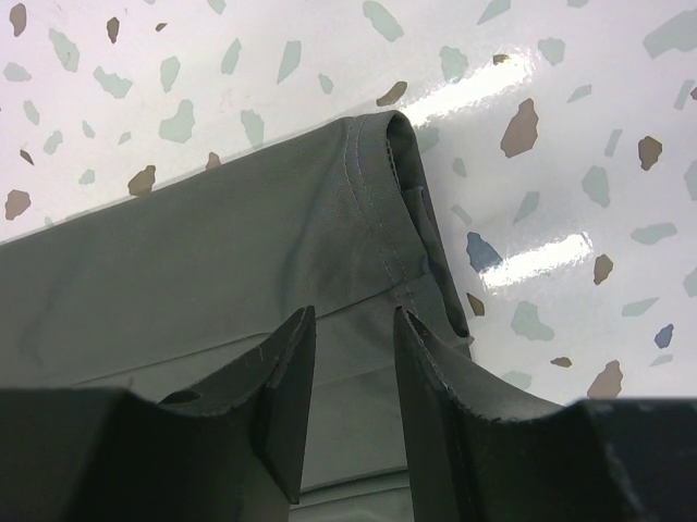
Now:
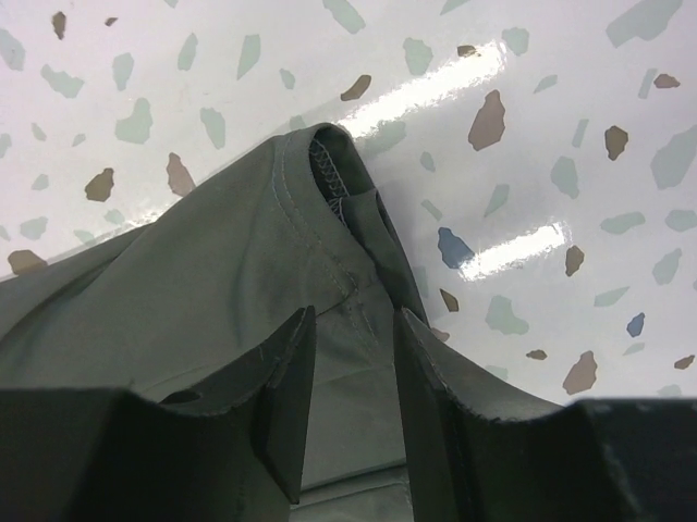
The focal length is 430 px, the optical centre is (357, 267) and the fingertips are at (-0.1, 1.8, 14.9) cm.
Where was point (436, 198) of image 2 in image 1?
[466, 203]
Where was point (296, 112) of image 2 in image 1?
[333, 116]
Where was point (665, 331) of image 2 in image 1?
[694, 343]
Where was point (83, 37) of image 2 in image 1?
[134, 41]
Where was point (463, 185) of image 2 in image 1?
[494, 191]
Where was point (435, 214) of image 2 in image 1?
[464, 219]
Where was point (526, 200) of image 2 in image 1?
[556, 208]
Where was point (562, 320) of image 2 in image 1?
[588, 328]
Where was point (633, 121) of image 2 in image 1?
[667, 131]
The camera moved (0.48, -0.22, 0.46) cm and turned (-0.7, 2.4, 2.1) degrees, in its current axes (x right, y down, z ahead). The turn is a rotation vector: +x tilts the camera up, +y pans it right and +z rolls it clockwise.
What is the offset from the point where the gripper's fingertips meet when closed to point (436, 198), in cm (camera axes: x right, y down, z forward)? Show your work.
Match in image 1: (466, 203)
Lens distortion: small
Without the rotation = (466, 203) rotated by (0.7, -2.4, -2.1) degrees = (445, 195)
Parallax in x = 445 − 436 = 9 px, too small to triangulate
Depth ≈ 17.8 cm
Right of the camera = (x − centre x) × depth / focal length = (436 − 357) × 17.8 / 430 = 3.3 cm
Down from the camera = (y − centre y) × depth / focal length = (198 − 267) × 17.8 / 430 = -2.9 cm
From the fingertips = (right, down, depth) − fingertips = (3.3, -2.9, 17.8) − (-0.1, 1.8, 14.9) = (3.4, -4.7, 2.9) cm
Between the fingers? no
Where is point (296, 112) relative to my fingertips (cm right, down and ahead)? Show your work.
Match in image 1: (333, 116)
Lens distortion: small
Without the rotation = (333, 116) rotated by (0.7, -2.4, -2.1) degrees = (309, 111)
Parallax in x = 309 − 296 = 13 px
Pixels from centre = 309 − 357 = -48 px
Depth = (focal length × move right − pixels from centre × move ahead) / parallax = (430 × 0.48 − (-48) × 0.46) / 13 = (206.4 − (-22.08)) / 13 = 228.48 / 13 = 17.6 cm
Right of the camera = (x − centre x) × depth / focal length = (296 − 357) × 17.6 / 430 = -2.5 cm
Down from the camera = (y − centre y) × depth / focal length = (112 − 267) × 17.6 / 430 = -6.3 cm
From the fingertips = (right, down, depth) − fingertips = (-2.5, -6.3, 17.6) − (-0.1, 1.8, 14.9) = (-2.4, -8.1, 2.7) cm
Between the fingers? no
